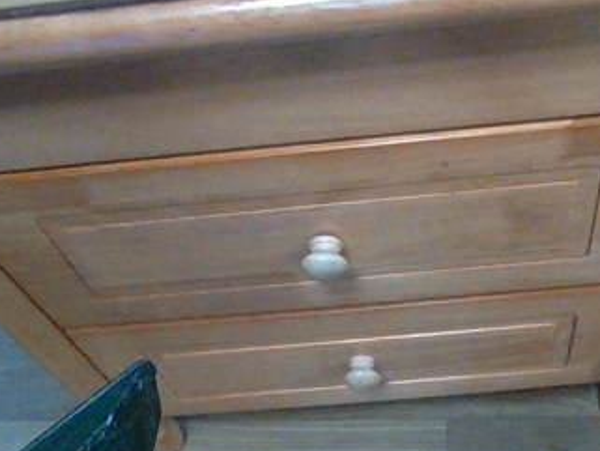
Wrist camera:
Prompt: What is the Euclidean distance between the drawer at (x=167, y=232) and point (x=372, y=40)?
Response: Roughly 17.2 centimetres in a straight line.

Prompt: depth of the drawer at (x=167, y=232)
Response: Approximately 41.3 centimetres.

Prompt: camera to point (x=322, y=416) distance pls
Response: Its depth is about 70.3 centimetres.

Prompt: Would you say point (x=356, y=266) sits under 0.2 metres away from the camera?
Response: No

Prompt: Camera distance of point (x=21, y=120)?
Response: 34.8 centimetres, roughly.

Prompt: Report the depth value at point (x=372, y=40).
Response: 29.8 centimetres from the camera.

